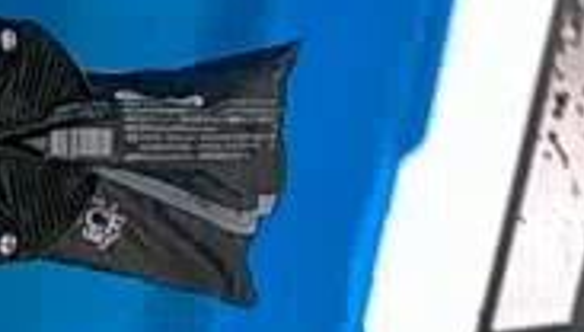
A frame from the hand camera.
In this image, the depth of point <167, 43> is roughly 281 mm.
In this image, the depth of point <432, 75> is roughly 262 mm.
The depth at point <154, 55> is 279 mm.
Checking point <502, 68> against point <100, 241>, the one with less depth is point <100, 241>.
Weighing point <285, 298> against point <534, 151> for camera distance, the nearer is point <285, 298>.
The distance of point <167, 43> from point <432, 75> is about 107 mm.
